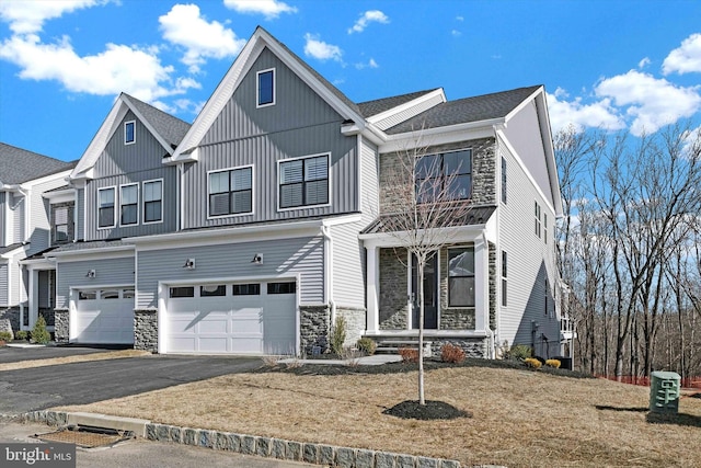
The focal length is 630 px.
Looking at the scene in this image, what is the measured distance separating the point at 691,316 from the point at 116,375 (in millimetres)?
35314

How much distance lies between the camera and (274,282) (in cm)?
1817

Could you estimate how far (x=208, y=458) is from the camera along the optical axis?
7.70 metres

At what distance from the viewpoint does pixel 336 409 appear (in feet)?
32.2

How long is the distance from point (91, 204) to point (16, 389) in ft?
45.6

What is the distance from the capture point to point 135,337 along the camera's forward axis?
20562 millimetres

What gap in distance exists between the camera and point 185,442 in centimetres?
838

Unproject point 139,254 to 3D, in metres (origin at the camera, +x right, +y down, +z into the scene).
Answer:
(-6.96, 0.69, 20.75)

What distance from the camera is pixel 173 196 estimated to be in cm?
2302

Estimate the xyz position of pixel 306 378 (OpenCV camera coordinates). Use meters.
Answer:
(-0.89, 2.91, 12.66)

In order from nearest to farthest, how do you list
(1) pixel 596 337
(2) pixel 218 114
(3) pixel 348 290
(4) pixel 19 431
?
1. (4) pixel 19 431
2. (3) pixel 348 290
3. (2) pixel 218 114
4. (1) pixel 596 337

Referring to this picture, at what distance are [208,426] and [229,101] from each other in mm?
14992

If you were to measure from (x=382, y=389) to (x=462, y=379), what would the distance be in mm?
2167

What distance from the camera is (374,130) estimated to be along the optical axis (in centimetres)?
1920

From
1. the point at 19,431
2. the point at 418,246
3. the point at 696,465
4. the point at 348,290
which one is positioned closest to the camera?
the point at 696,465

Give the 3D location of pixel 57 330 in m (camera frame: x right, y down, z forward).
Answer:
(-10.94, 3.60, 23.48)

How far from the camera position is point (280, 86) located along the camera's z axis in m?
20.6

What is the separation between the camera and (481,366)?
14500mm

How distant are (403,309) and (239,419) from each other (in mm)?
10120

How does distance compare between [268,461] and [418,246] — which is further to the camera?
[418,246]

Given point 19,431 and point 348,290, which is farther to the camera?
point 348,290

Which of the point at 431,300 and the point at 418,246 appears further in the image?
the point at 431,300

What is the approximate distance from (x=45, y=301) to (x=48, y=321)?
0.90 metres
